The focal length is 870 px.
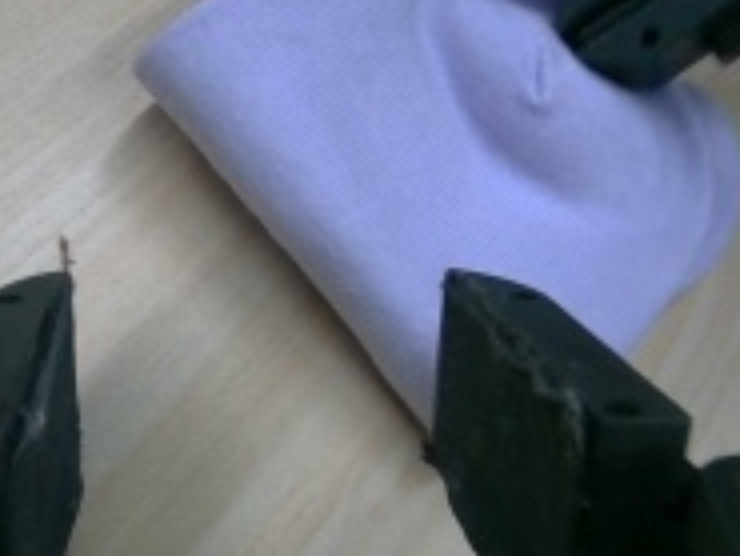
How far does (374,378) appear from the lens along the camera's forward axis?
146 millimetres

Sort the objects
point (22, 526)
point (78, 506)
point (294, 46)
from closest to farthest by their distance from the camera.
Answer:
1. point (22, 526)
2. point (78, 506)
3. point (294, 46)

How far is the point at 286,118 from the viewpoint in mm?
131

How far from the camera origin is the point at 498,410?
87 millimetres

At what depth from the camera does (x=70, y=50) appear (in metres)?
0.144

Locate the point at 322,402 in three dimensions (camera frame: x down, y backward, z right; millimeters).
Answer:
(20, -140, -8)

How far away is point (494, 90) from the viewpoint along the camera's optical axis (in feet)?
0.501

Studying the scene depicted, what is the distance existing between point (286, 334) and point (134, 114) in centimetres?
4.6

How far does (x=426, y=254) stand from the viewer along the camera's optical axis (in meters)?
0.134

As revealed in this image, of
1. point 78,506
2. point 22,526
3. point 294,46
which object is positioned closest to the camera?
point 22,526

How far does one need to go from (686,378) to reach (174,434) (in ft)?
0.327

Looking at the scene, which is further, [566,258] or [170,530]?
[566,258]

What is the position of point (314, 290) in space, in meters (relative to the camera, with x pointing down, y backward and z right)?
(0.002, -0.148, -0.010)

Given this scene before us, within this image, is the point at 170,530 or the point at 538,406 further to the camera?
the point at 170,530

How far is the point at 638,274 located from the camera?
0.528 feet

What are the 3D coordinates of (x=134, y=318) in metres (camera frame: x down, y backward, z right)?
(0.006, -0.131, -0.037)

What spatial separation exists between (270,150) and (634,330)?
70mm

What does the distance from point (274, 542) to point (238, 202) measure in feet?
0.184

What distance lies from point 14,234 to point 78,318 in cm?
1.7

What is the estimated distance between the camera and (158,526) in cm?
12.1

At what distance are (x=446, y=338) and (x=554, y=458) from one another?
25 mm

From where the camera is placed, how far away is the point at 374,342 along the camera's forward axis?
0.137m

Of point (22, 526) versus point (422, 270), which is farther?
point (422, 270)
